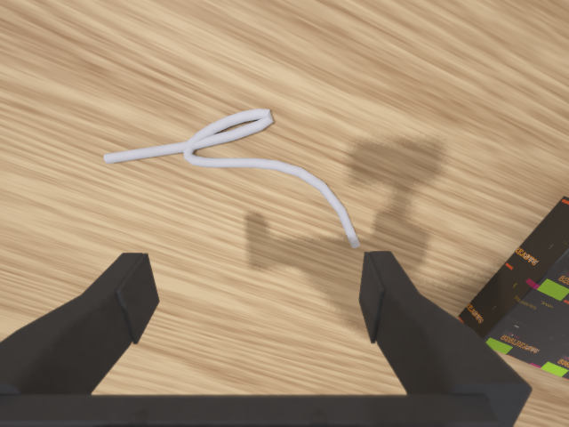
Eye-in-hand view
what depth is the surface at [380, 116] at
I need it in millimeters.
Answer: In camera coordinates, the surface at [380, 116] has a depth of 198 millimeters.
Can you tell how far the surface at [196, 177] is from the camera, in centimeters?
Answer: The z-distance from the camera to the surface at [196, 177] is 21.1 centimeters.
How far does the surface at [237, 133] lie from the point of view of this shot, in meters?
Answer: From the lens, the surface at [237, 133] is about 0.194 meters away.
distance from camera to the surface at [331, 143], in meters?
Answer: The depth of the surface at [331, 143] is 0.204 meters.
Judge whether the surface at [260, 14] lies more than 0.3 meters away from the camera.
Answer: No
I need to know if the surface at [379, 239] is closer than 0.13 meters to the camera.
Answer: No
